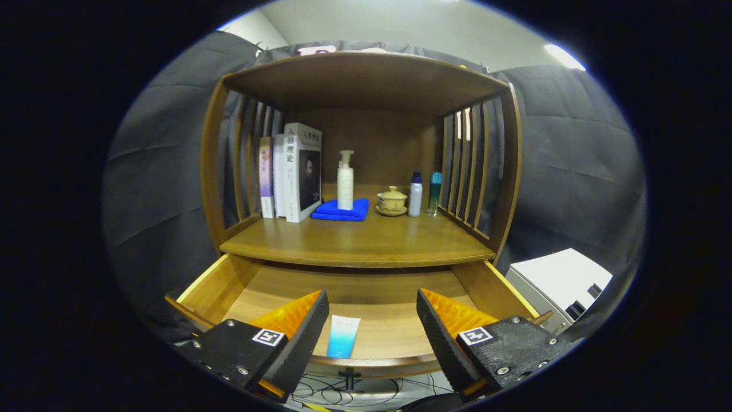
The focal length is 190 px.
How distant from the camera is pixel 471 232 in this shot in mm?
383

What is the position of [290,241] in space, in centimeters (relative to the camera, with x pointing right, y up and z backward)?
(-15.2, -6.0, -32.7)

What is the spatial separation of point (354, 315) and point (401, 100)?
0.593 m

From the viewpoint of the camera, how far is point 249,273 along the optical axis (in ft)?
1.107

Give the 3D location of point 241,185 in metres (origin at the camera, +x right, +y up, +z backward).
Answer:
(-0.290, 0.072, -0.341)

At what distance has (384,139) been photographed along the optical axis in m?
0.551

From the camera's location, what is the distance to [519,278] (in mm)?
381

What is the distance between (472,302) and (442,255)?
153 mm

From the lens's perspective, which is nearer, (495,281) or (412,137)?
(495,281)

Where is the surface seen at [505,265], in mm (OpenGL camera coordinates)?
(858, -380, -928)

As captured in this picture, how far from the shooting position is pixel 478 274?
0.999ft

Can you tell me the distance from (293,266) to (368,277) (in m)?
0.187

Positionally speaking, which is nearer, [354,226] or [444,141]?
[354,226]

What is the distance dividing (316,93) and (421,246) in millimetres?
475

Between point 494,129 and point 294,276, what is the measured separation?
4.463 feet

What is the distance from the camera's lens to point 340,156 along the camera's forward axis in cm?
56.1

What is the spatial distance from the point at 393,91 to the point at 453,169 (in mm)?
290

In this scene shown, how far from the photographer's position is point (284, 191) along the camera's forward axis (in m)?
0.409

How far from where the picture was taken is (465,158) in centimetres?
41.6

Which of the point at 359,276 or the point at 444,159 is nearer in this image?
the point at 359,276

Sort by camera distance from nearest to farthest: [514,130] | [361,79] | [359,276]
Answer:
[514,130] → [361,79] → [359,276]

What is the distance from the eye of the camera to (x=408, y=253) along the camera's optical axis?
0.306 metres

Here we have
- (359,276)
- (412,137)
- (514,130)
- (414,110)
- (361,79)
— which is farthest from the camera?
(412,137)
